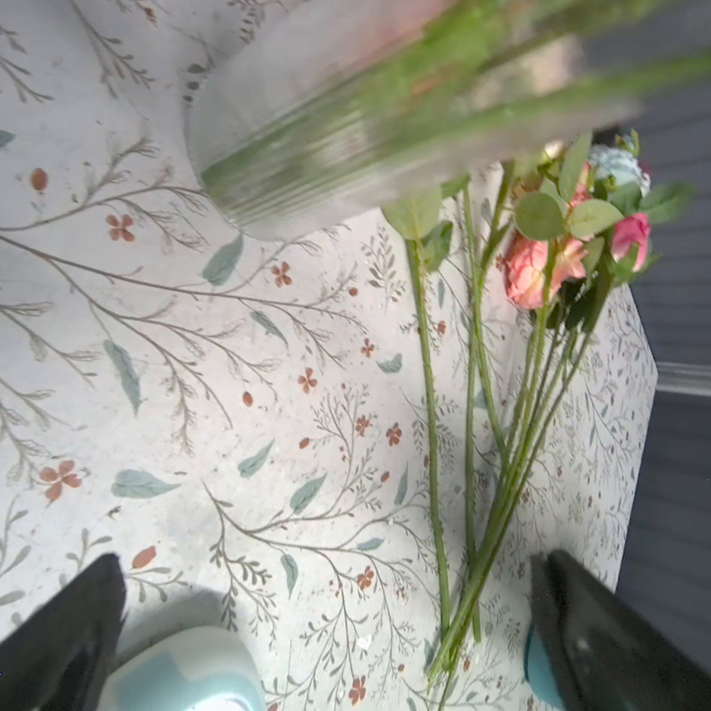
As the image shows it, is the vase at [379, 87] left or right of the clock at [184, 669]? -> Right
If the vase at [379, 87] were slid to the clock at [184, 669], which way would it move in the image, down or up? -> Down
